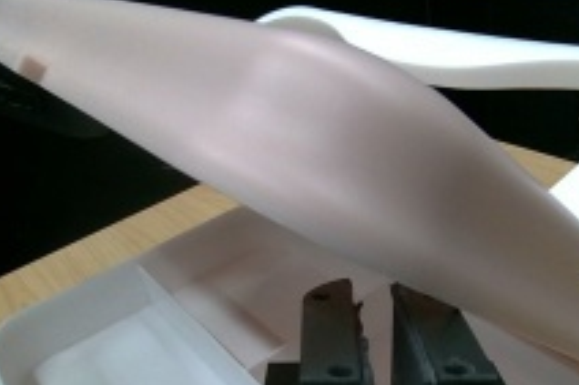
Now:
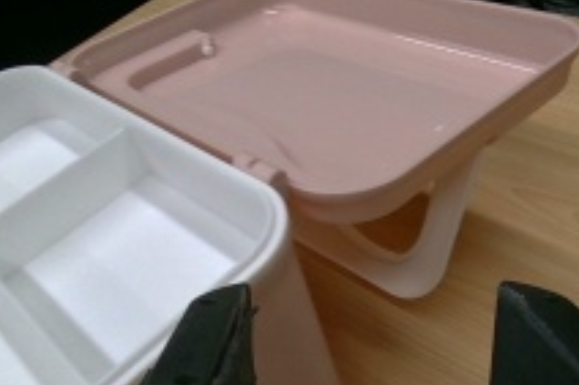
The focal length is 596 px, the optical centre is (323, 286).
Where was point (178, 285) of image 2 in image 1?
out of view
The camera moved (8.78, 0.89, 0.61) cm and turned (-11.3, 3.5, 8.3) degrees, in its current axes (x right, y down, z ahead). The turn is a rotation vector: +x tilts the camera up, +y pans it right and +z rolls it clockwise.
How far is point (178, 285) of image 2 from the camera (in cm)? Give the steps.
In image 1: out of view, so can't triangulate
Depth by eye: about 20.7 cm
